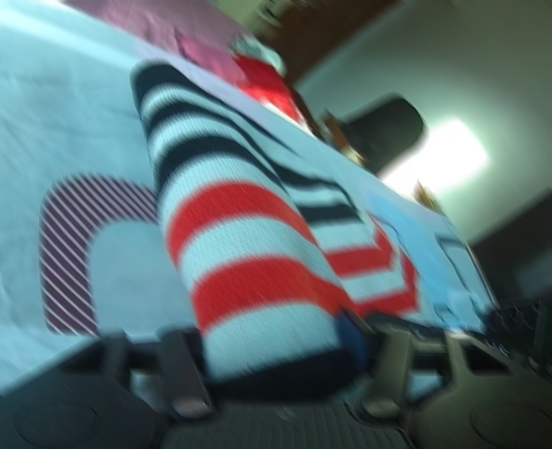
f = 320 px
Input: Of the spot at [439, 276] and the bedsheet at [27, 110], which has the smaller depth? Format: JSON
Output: {"estimate": "bedsheet at [27, 110]"}
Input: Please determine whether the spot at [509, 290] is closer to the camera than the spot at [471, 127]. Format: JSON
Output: {"estimate": true}
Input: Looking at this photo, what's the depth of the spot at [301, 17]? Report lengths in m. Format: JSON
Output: {"estimate_m": 2.8}
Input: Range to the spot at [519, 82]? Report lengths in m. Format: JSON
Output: {"estimate_m": 2.0}
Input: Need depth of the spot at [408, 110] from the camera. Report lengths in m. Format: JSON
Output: {"estimate_m": 2.6}
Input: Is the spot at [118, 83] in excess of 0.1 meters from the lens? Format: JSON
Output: {"estimate": true}
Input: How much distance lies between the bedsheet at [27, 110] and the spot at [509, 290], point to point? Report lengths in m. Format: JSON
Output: {"estimate_m": 2.3}
